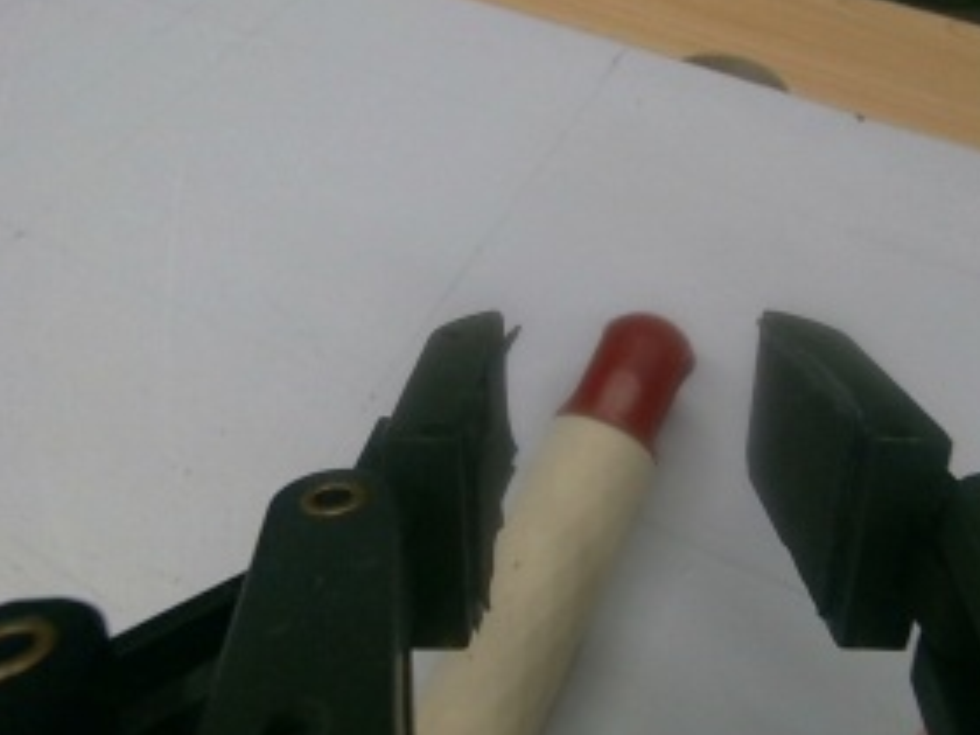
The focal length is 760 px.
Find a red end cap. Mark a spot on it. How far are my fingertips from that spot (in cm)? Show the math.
Where the fingertips would meet: pixel (629, 397), depth: about 11.2 cm
Red end cap: pixel (638, 365), depth: about 16.1 cm
Ahead = object depth - fingertip depth = 16.1 - 11.2 = 4.9 cm
Right of the fingertips: about 0.6 cm
Down from the fingertips: about -0.4 cm
Total distance = sqrt(ahead^2 + right^2 + down^2) = sqrt(4.9^2 + 0.6^2 + (-0.4)^2) = 5.0 cm
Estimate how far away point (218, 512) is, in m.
0.168
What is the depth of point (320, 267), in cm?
20.5
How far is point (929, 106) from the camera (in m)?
0.265
